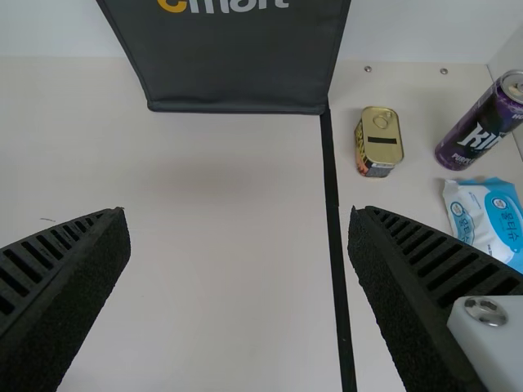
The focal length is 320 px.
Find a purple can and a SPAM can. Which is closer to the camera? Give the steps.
Purple can: pixel (496, 114), depth ~ 38.8 cm
SPAM can: pixel (378, 135), depth ~ 47.0 cm
Comparison: 38.8 < 47.0
Closer to the camera: purple can
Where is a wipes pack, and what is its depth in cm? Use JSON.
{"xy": [484, 210], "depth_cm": 41.6}
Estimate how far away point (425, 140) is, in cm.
52.6
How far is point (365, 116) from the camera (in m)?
0.48
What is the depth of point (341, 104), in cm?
55.2
